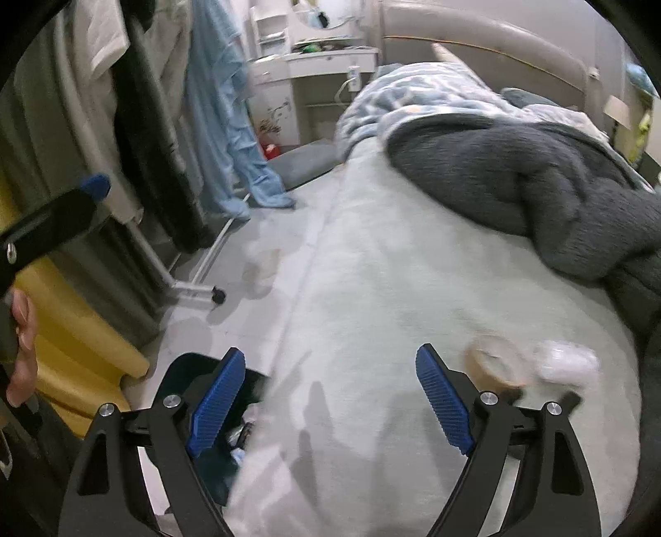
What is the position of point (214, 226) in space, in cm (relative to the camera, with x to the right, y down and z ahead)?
(-50.6, -22.5, 101.2)

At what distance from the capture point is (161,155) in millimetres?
372

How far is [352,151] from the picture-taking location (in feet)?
1.847

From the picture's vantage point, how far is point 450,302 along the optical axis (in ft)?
0.668

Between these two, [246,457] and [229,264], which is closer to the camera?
[246,457]

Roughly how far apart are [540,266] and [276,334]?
25.62 inches

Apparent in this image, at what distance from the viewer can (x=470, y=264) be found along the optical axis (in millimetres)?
230

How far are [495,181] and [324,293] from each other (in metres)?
0.222

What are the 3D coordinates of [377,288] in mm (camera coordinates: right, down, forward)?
(43, 9, 228)

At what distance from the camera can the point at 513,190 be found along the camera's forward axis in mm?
217

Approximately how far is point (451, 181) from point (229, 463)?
70.2 cm

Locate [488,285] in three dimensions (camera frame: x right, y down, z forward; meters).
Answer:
(0.153, 0.007, 0.211)

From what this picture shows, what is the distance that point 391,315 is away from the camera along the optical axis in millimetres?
207

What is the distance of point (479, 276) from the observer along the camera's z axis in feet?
0.717

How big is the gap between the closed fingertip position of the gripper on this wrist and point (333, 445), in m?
0.078

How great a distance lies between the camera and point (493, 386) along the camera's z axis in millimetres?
133

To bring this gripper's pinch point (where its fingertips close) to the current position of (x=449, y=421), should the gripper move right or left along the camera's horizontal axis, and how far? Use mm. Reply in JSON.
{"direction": "right", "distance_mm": 41}

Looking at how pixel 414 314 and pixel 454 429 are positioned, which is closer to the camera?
pixel 454 429

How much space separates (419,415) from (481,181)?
241 millimetres

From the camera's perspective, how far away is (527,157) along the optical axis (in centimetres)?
17.8

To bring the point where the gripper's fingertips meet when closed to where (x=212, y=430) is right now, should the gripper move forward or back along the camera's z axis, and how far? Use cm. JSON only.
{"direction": "back", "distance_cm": 6.0}

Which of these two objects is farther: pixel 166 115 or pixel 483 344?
pixel 166 115

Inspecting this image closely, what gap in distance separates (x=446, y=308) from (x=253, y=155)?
3.820 ft

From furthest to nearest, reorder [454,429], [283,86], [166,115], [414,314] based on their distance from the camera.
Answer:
[283,86], [166,115], [414,314], [454,429]

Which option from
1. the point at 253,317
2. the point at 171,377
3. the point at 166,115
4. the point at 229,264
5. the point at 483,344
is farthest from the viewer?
the point at 229,264

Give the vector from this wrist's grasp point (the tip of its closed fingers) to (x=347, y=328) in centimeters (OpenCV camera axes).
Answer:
(1.3, 0.5, 8.0)

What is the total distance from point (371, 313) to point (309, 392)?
0.083 metres
